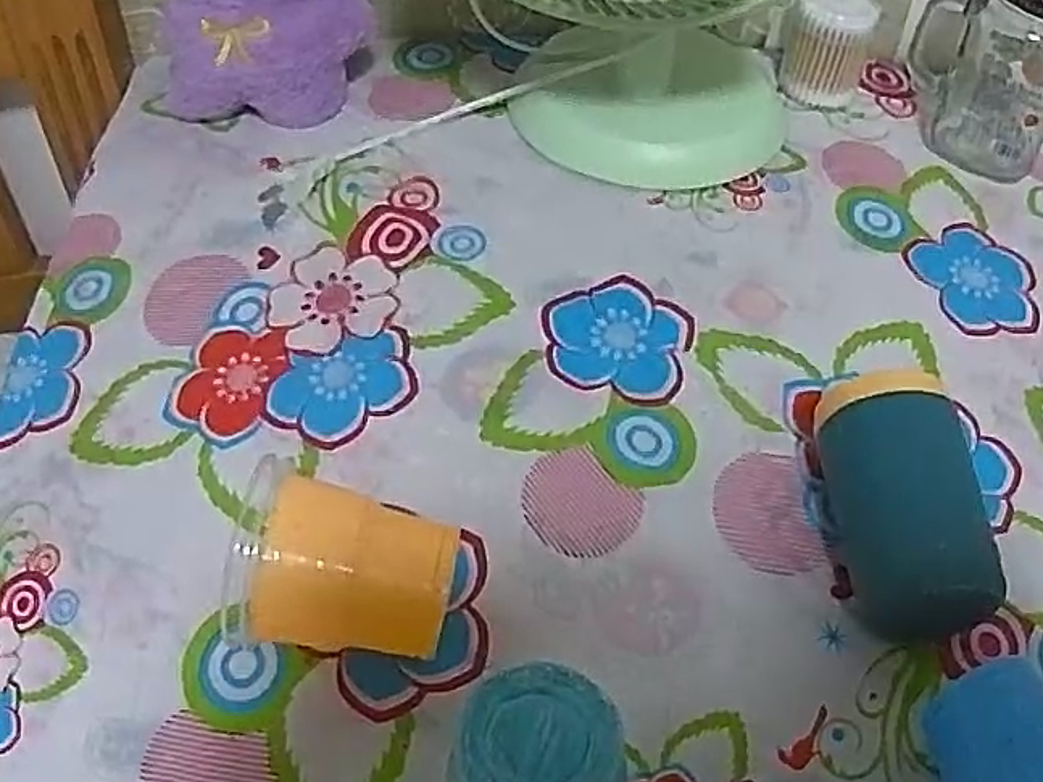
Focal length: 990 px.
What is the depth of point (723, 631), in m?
0.410
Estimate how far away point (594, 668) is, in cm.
39.9
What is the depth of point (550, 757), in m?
0.298
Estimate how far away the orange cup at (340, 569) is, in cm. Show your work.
Actual size ≈ 6.1 cm
Opposite edges: (322, 650), (358, 491)
Size in the image = √((358 − 322)² + (650 − 491)²) = 163 px
Depth = focal length × actual size / size in the image = 990 × 6.1 / 163 = 37.0 cm
